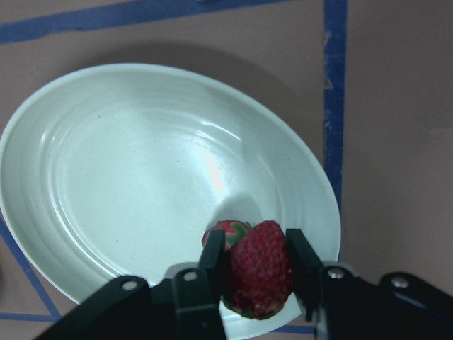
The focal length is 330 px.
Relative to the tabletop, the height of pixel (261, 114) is 1.6cm.
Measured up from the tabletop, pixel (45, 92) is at 1.6cm.
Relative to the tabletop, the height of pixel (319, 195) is 1.6cm.
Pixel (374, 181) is 0.0cm above the tabletop.
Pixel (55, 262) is 1.7cm above the tabletop.
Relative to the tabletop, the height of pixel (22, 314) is 0.0cm.
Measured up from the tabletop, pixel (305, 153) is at 1.7cm.
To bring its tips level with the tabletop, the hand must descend 4.3cm.
